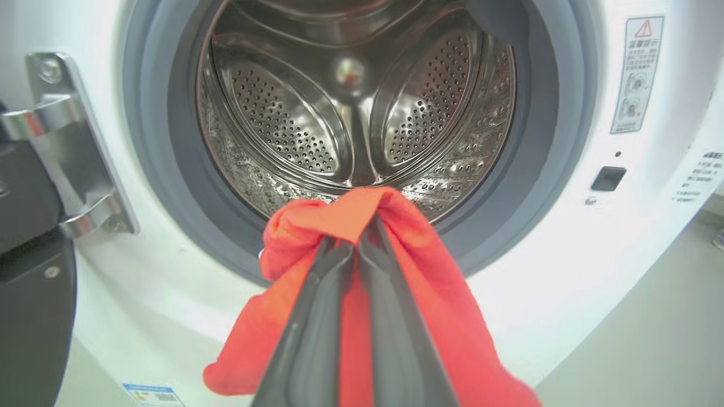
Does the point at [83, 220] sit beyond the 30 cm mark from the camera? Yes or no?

no

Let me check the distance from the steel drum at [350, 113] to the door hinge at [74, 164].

The distance is about 45.2 cm.

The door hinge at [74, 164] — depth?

Its depth is about 19.7 cm.

